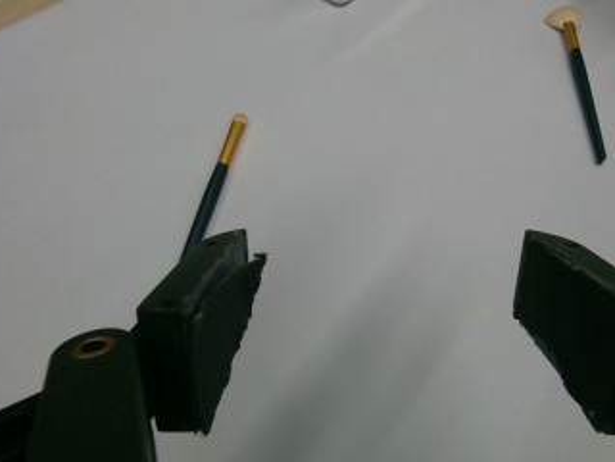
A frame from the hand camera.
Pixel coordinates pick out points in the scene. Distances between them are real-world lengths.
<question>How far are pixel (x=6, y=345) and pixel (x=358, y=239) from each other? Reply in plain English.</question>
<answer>My estimate is 6.8 inches.</answer>
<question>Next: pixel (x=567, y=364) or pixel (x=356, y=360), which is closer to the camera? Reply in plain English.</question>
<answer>I'd say pixel (x=567, y=364).</answer>
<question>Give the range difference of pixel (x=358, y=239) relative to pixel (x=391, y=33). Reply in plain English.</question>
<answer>Looks like -3.6 inches.</answer>
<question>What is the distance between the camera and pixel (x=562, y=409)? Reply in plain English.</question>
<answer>Estimated at 6.8 inches.</answer>
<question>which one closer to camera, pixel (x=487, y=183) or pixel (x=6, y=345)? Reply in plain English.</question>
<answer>The closer one is pixel (x=6, y=345).</answer>
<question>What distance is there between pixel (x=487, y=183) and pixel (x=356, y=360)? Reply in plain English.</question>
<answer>Roughly 5.1 inches.</answer>
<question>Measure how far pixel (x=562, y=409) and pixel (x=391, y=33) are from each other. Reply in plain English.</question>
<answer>Looks like 10.8 inches.</answer>
